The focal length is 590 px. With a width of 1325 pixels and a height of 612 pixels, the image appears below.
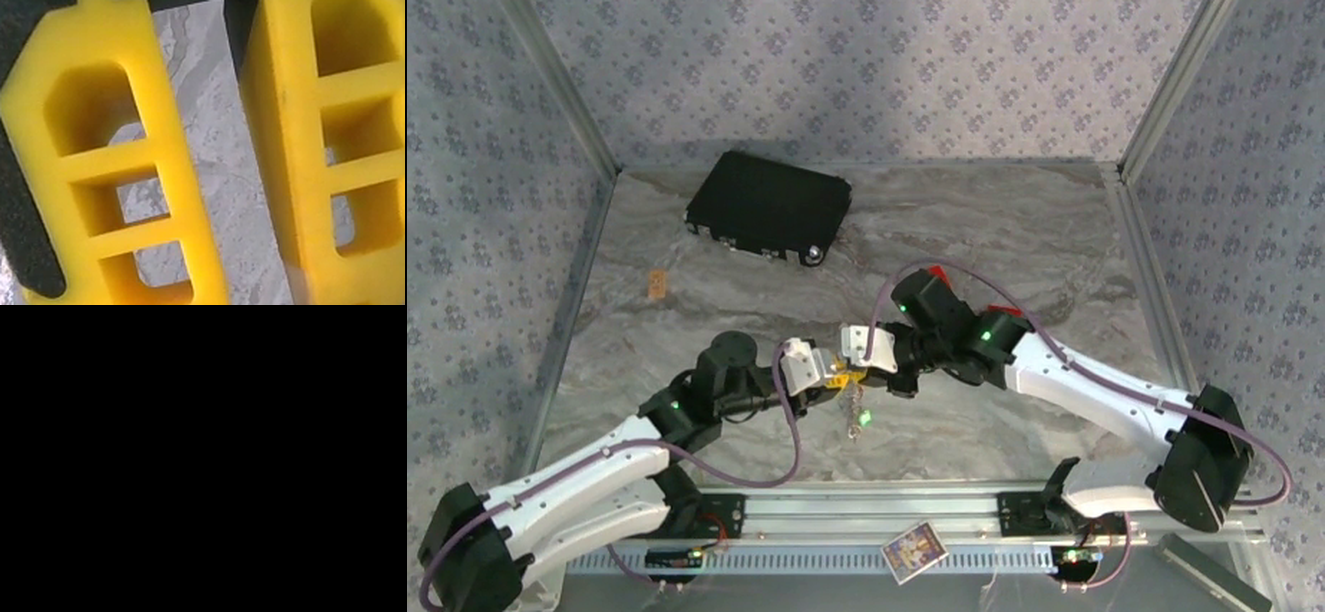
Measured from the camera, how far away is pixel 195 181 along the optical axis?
7.5 centimetres

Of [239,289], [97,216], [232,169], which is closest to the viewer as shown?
[97,216]

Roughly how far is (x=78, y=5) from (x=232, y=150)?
0.810 feet

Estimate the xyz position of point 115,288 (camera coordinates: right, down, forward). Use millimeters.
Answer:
(-12, 19, 80)

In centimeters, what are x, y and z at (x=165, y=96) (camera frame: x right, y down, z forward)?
(-0.4, -0.7, 7.3)

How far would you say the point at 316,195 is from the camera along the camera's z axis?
7.7 centimetres

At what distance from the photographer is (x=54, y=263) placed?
7.6 cm

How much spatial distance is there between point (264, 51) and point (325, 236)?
0.086 feet

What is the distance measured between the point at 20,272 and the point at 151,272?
0.677 feet

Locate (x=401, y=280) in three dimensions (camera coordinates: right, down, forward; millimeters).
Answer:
(29, 18, 81)

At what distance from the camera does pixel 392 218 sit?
8.2cm

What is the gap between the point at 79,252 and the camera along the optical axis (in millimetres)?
76

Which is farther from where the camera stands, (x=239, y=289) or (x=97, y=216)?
(x=239, y=289)

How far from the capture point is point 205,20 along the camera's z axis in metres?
0.356

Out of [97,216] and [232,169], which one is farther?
[232,169]

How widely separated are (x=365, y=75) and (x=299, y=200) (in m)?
0.018

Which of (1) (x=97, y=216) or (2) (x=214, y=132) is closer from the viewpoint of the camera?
(1) (x=97, y=216)

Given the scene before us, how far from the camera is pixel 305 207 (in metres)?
0.077

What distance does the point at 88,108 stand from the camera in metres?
0.083

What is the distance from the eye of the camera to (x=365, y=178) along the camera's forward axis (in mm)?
77

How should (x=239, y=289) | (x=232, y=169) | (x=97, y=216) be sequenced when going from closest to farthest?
(x=97, y=216)
(x=239, y=289)
(x=232, y=169)

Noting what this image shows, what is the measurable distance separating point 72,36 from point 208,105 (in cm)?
25.8

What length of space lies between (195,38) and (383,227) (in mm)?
278
